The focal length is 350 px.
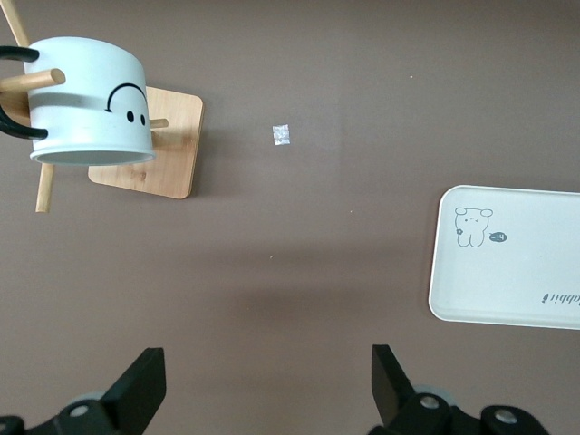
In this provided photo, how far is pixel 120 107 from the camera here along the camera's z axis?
281mm

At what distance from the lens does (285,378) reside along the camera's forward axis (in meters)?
0.592

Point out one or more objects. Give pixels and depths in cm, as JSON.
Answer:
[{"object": "small pale scrap", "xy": [282, 134], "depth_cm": 54.9}]

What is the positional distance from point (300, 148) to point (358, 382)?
0.402 meters

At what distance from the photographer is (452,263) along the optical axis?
0.564 metres

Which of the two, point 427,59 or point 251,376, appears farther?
point 251,376

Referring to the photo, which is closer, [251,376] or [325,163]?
[325,163]

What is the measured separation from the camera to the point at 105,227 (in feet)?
1.867

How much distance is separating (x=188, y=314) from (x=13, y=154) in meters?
0.381

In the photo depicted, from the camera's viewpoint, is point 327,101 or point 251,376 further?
point 251,376

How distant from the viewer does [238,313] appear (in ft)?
1.905

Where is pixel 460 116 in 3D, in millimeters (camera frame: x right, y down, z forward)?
(261, -163, 541)

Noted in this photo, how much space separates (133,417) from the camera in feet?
0.399

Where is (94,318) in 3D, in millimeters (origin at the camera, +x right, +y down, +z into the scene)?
(-333, 163, 586)

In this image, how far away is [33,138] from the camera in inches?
10.22

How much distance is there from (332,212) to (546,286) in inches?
14.60

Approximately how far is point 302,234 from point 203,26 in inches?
13.95

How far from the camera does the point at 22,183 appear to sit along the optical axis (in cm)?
56.4
